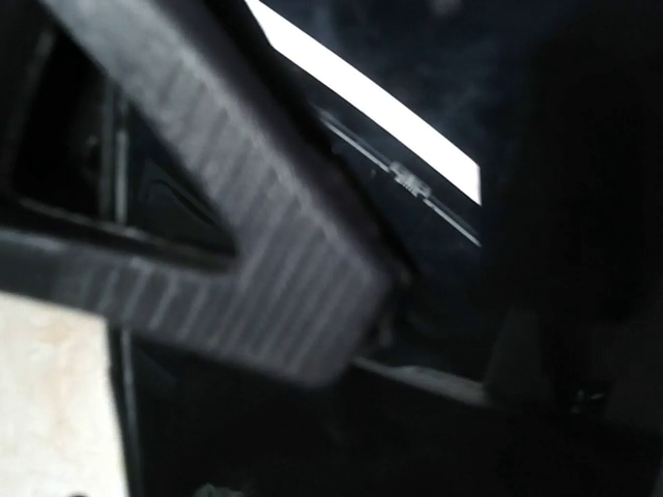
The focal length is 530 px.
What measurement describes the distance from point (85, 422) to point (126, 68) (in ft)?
0.68

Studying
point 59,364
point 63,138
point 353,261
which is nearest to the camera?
point 353,261

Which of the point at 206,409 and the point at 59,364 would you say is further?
the point at 59,364

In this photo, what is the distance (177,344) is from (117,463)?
18.3cm

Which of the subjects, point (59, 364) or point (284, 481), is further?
point (59, 364)

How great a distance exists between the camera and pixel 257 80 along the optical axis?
51 millimetres

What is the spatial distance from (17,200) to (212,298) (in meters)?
0.04

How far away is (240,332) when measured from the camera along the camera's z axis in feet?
0.17

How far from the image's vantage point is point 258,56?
5.4cm

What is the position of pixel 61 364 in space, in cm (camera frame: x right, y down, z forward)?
(-12.1, 5.3, 22.4)

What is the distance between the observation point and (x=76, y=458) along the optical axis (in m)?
0.21

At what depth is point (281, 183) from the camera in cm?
4.8

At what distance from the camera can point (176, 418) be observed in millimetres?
66

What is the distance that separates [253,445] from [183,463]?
0.01m

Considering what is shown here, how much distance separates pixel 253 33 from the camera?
0.185ft

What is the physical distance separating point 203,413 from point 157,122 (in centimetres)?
3.6

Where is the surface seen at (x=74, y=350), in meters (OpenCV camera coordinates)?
(-0.115, 0.047, 0.226)

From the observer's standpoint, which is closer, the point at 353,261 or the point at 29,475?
the point at 353,261

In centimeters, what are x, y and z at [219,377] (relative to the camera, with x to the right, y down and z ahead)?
(-1.3, 1.6, 6.2)

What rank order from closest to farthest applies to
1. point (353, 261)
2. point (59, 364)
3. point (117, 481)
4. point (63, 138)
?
point (353, 261), point (63, 138), point (117, 481), point (59, 364)

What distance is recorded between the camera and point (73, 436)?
8.33 inches

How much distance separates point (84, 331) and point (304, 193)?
21.4 cm

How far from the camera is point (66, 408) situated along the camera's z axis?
21.6 cm
